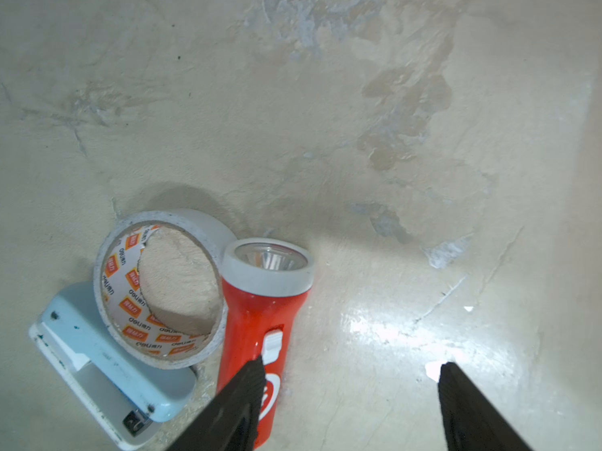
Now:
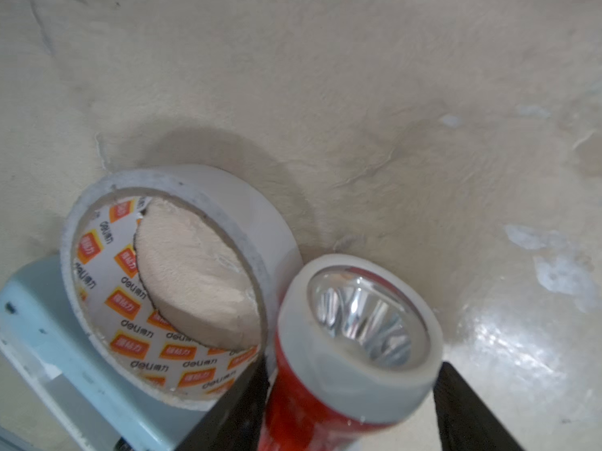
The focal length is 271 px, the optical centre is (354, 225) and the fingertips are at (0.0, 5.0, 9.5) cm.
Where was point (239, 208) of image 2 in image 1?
[203, 224]
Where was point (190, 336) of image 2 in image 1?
[176, 330]
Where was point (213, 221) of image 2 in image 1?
[188, 233]
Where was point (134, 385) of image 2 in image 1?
[138, 359]
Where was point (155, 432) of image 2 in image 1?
[153, 389]
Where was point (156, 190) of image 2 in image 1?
[156, 220]
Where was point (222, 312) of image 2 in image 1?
[198, 301]
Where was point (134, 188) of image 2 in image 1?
[143, 221]
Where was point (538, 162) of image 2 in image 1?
[355, 168]
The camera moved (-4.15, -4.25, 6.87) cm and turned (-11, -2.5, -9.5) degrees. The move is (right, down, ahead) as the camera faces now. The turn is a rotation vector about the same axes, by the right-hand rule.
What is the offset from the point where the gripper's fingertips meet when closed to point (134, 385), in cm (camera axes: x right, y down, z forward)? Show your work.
Same point in image 1: (138, 359)
Lens distortion: small
Without the rotation = (138, 359) rotated by (11, 2.5, 9.5) degrees = (155, 264)
Disparity in y = 264 - 385 = -121 px
Pixels from centre = 264 - 225 = 39 px
Depth = (focal length · move down - pixels from centre · move ahead) / disparity = (271 · (-4.25) - 39 · 6.87) / (-121) = (-1151.75 - 267.93) / (-121) = -1419.68 / (-121) = 11.7 cm
Right of the camera ≈ -9.5 cm
Down from the camera ≈ 6.5 cm
Offset = (right, down, depth) - fingertips = (-9.5, 6.5, 11.7) - (0.0, 5.0, 9.5) = (-9.5, 1.5, 2.2) cm
Would closing now pinch that exact spot? no
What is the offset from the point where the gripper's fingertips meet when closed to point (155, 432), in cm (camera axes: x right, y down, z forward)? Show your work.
Same point in image 1: (153, 389)
Lens distortion: small
Without the rotation = (153, 389) rotated by (11, 2.5, 9.5) degrees = (168, 292)
Disparity in y = 292 - 432 = -140 px
Pixels from centre = 292 - 225 = 67 px
Depth = (focal length · move down - pixels from centre · move ahead) / disparity = (271 · (-4.25) - 67 · 6.87) / (-140) = (-1151.75 - 460.29) / (-140) = -1612.04 / (-140) = 11.5 cm
Right of the camera ≈ -8.5 cm
Down from the camera ≈ 8.3 cm
Offset = (right, down, depth) - fingertips = (-8.5, 8.3, 11.5) - (0.0, 5.0, 9.5) = (-8.5, 3.3, 2.0) cm
Would closing now pinch that exact spot? no
